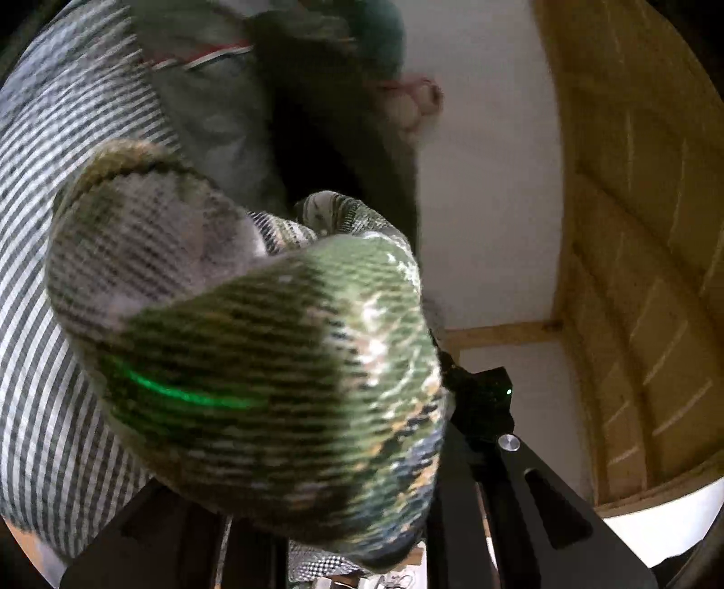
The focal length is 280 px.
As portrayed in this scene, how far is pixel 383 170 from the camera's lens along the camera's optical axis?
339 millimetres

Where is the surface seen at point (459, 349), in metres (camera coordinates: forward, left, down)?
(1.636, -0.635, 0.284)

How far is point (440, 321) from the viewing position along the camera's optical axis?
62.76 inches

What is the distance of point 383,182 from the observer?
13.77 inches

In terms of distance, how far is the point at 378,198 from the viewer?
0.362m

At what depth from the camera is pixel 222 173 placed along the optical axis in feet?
1.018

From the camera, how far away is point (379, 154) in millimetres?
325

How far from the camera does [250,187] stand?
340mm

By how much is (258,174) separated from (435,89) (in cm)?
82.9

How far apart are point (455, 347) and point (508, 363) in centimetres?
35.3

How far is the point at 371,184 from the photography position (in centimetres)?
34.8

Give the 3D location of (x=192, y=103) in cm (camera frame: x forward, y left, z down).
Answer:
(24.0, 21.2, -25.7)

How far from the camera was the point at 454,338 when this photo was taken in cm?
165.2

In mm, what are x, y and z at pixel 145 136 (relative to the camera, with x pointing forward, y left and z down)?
(217, 258, -203)
